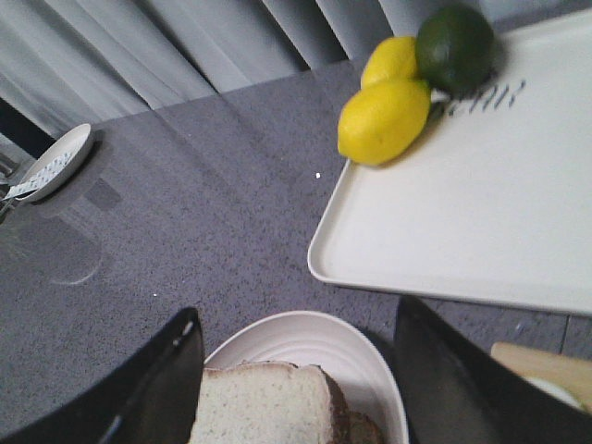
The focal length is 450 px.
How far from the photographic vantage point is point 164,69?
2.571 ft

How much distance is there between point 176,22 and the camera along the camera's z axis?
0.693 metres

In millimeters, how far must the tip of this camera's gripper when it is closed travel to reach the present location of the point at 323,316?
206

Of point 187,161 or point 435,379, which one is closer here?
point 435,379

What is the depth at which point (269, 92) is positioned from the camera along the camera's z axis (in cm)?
66.7

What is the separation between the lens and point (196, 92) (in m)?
0.804

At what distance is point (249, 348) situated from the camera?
35.6cm

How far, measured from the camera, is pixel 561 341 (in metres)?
0.252

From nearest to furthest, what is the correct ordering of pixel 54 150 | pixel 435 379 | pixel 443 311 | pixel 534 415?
1. pixel 534 415
2. pixel 435 379
3. pixel 443 311
4. pixel 54 150

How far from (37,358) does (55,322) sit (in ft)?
0.160

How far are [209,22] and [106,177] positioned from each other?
34.9 cm

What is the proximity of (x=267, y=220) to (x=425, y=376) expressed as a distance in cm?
38.9

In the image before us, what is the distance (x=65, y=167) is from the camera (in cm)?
90.6

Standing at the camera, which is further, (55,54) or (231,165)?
(55,54)

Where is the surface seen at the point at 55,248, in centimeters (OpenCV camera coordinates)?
(-39.0, 6.1, 75.3)

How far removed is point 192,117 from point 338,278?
1.649ft

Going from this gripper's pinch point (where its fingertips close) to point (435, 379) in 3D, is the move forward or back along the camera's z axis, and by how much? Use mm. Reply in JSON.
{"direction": "back", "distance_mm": 30}

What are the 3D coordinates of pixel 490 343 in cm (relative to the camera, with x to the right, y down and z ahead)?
(11.8, 7.9, 27.3)

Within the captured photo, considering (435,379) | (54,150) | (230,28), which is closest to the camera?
(435,379)

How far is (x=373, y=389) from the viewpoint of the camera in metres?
0.283

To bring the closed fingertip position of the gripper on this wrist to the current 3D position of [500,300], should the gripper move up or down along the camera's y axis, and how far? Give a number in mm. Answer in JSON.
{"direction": "down", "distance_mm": 21}

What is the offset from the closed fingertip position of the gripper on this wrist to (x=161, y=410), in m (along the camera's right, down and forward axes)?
(-0.026, 0.003, -0.035)

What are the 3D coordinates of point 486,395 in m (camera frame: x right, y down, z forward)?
(0.030, 0.028, 0.070)

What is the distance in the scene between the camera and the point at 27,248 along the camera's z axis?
825 mm

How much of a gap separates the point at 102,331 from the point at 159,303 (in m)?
0.087

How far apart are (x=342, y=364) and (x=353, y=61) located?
0.408m

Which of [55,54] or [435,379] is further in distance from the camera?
[55,54]
